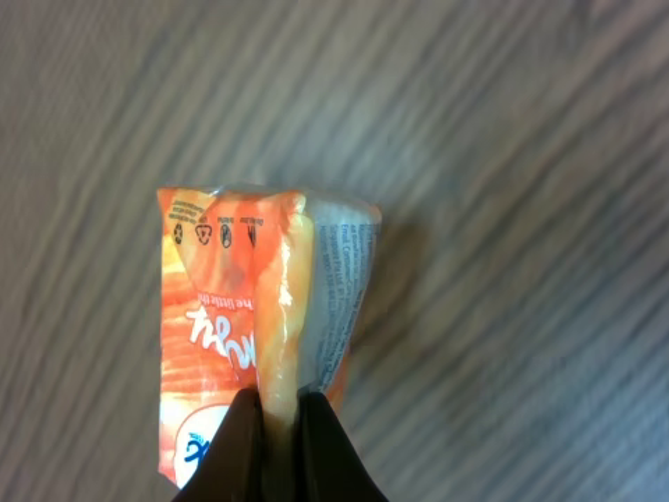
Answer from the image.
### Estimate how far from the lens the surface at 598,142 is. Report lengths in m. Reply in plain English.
Depth: 0.142 m.

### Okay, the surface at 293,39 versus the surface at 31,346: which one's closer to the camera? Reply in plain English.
It looks like the surface at 293,39 is nearer.

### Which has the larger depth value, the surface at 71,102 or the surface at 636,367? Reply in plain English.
The farther one is the surface at 71,102.

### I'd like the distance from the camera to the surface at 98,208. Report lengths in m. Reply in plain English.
That's 0.175 m.

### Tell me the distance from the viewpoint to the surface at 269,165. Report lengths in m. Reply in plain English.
Its depth is about 0.161 m.

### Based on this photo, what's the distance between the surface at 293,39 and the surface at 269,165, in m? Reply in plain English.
0.044 m

